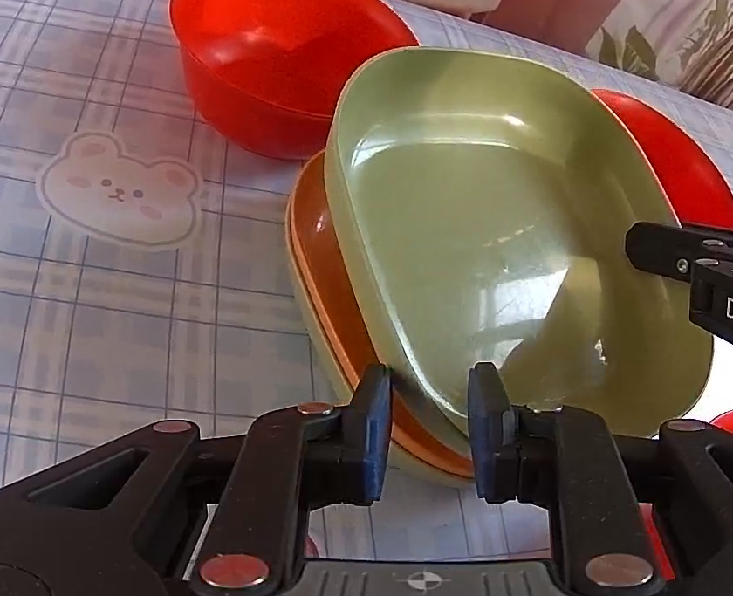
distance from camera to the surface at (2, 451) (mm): 178
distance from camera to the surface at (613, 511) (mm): 71
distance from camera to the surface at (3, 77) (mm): 252
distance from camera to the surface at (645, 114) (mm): 346
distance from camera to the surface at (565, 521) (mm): 70
